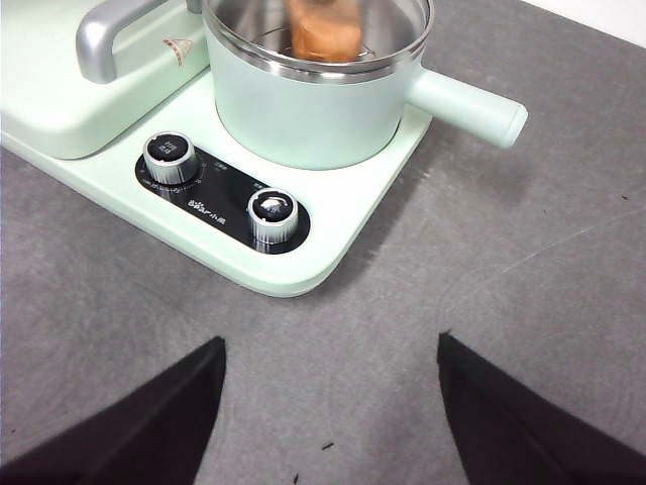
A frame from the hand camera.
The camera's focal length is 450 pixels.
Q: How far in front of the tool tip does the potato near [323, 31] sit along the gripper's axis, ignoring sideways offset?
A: about 0.236 meters
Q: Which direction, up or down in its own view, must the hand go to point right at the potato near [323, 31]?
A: up
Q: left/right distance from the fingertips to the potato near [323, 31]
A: 0.006 meters left
